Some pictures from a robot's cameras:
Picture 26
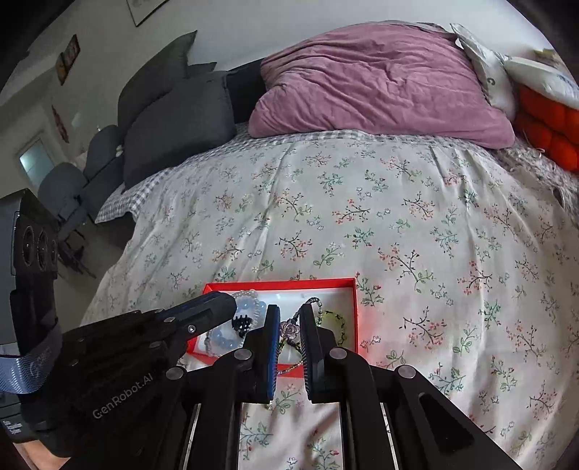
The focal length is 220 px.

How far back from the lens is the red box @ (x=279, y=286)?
9.6 inches
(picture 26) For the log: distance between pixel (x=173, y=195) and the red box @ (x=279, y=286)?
19.6 inches
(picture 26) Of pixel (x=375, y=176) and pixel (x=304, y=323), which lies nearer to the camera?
pixel (x=304, y=323)
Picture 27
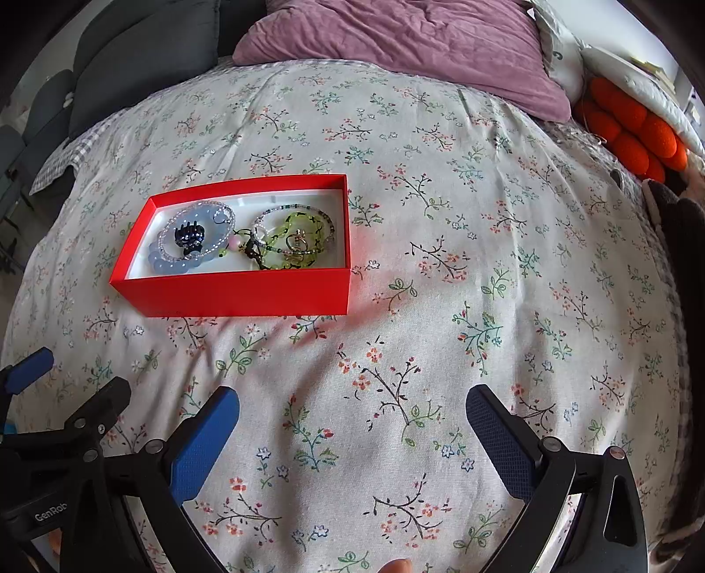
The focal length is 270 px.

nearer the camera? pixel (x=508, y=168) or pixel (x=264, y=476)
pixel (x=264, y=476)
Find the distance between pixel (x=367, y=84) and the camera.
12.1 inches
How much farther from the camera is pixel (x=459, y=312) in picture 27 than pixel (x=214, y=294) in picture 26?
2.1 inches
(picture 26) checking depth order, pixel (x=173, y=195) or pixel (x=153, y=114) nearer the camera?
pixel (x=173, y=195)
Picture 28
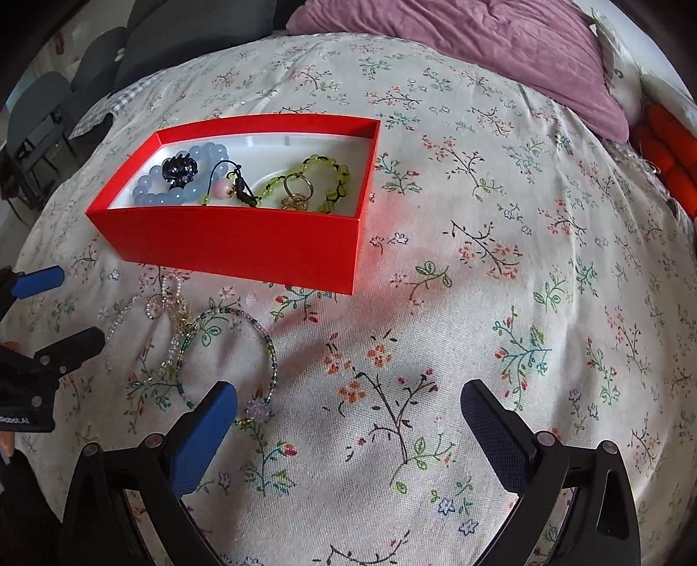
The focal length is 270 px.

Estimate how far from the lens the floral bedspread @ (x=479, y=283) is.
5.6 inches
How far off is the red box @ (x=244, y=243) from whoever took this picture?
4.5 inches
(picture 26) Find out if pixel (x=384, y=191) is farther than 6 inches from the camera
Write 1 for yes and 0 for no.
1
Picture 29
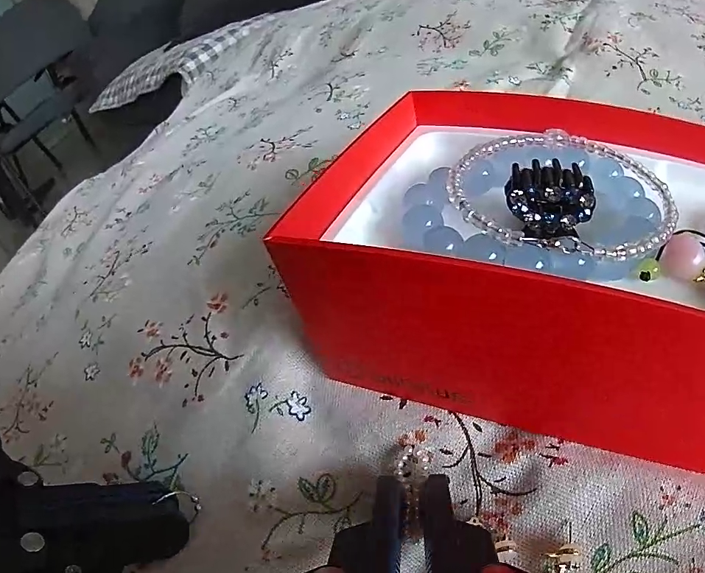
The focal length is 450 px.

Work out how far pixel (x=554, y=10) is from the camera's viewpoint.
11.8 inches
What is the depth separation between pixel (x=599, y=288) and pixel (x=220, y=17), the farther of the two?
27.6 inches
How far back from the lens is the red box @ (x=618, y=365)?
3.1 inches
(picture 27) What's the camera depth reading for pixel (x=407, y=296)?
7.9 inches
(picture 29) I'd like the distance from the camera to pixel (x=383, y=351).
4.6 inches
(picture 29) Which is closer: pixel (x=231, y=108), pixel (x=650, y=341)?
pixel (x=650, y=341)
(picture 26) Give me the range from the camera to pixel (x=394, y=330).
8.7 inches
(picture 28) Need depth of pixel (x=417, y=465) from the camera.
4.1 inches
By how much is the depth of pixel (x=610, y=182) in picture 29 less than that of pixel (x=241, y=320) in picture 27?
3.0 inches
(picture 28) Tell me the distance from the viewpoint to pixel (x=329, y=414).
4.5 inches
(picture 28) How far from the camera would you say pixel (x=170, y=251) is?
5.1 inches
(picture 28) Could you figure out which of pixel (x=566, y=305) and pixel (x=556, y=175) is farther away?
pixel (x=556, y=175)
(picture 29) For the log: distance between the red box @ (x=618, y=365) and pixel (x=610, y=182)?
2.4 inches
